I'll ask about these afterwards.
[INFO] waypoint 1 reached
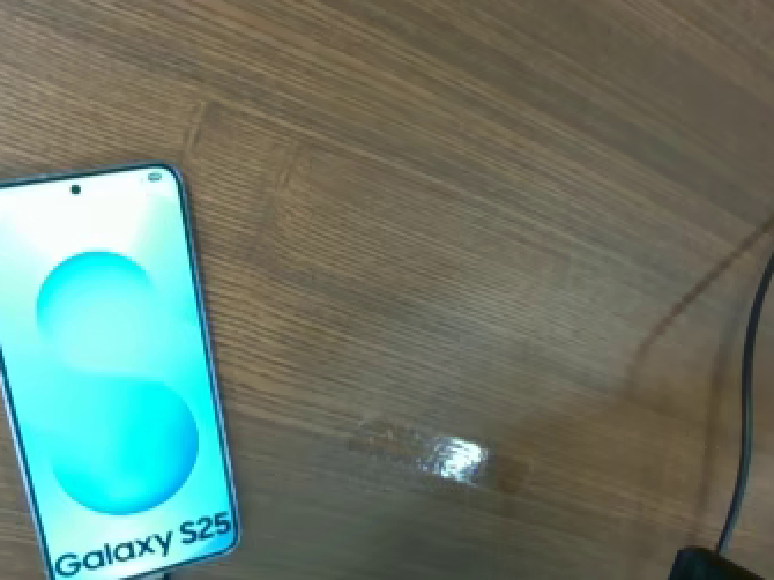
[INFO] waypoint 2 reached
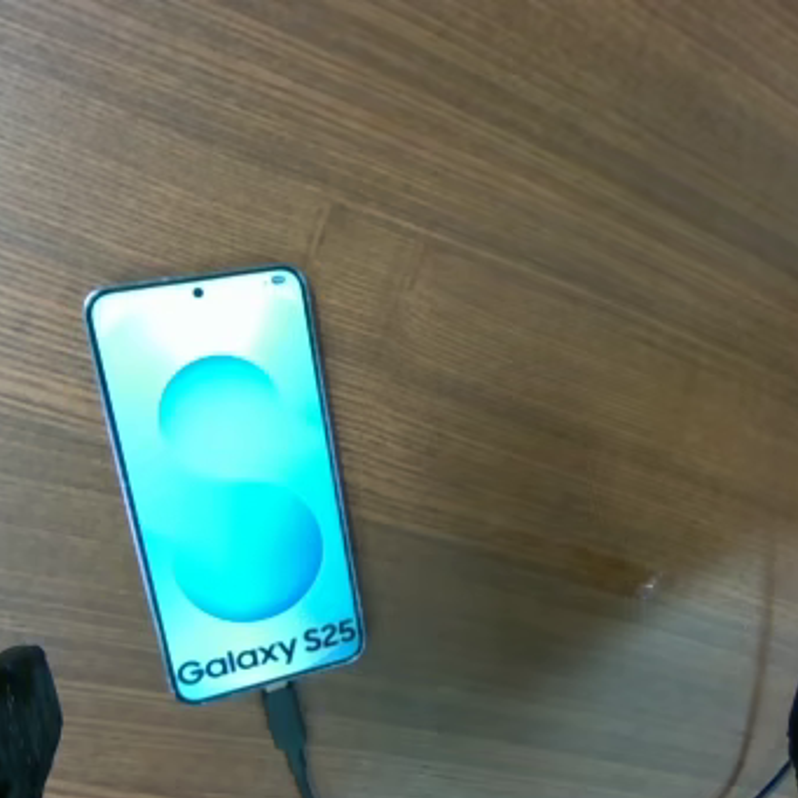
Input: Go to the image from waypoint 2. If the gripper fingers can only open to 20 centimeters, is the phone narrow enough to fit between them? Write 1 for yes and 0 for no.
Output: 1
